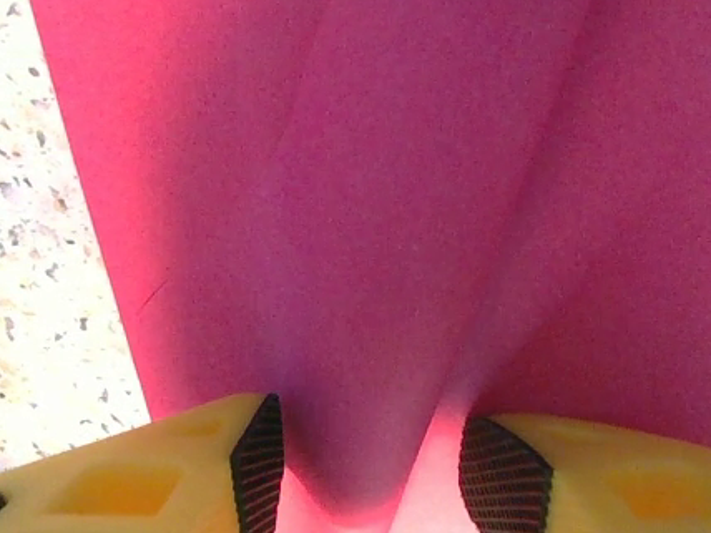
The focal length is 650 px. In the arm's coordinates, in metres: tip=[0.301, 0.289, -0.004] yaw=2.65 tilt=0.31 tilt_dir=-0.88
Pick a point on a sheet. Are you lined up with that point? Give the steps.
Sheet: at (429, 112)
Going straight down, the gripper lands at: (390, 425)
Gap right in the picture: about 0.006 m
Gap up in the picture: about 0.046 m
Picture right, in the arm's axes = (cos(yaw), sin(yaw)) = (cos(2.65), sin(2.65)) = (-0.882, 0.472)
Picture up, in the arm's axes = (-sin(yaw), cos(yaw)) = (-0.472, -0.882)
Move = gap right * picture right + gap up * picture up = 0.006 * (-0.882, 0.472) + 0.046 * (-0.472, -0.882) = (-0.027, -0.038) m
Target = tip + move = (0.301, 0.289) + (-0.027, -0.038) = (0.274, 0.251) m
Length of the move = sqrt((-0.027)^2 + (-0.038)^2) = 0.047 m
Lined up (within 0.02 m)? 0.047 >= 0.02, so no
